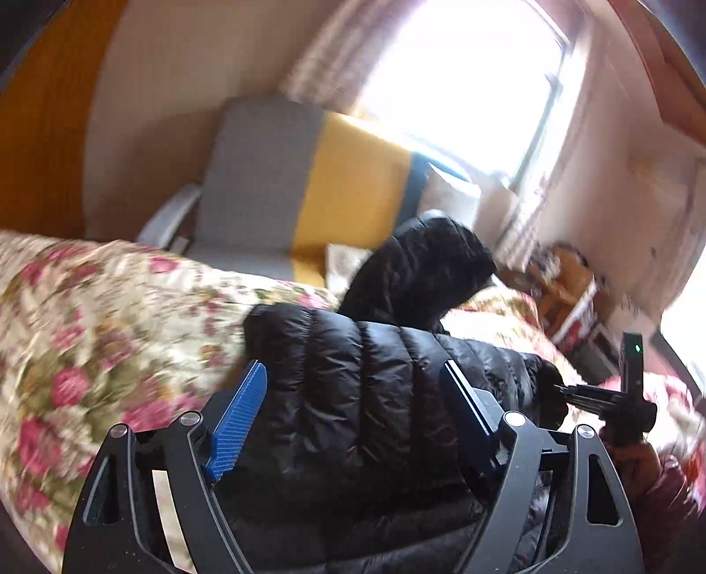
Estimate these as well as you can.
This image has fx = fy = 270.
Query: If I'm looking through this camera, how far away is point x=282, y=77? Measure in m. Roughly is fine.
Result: 0.82 m, roughly.
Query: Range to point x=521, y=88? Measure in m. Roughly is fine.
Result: 1.14 m.
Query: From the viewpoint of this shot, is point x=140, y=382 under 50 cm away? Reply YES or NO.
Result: YES
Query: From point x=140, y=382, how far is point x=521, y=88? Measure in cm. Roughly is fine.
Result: It comes to 217 cm.
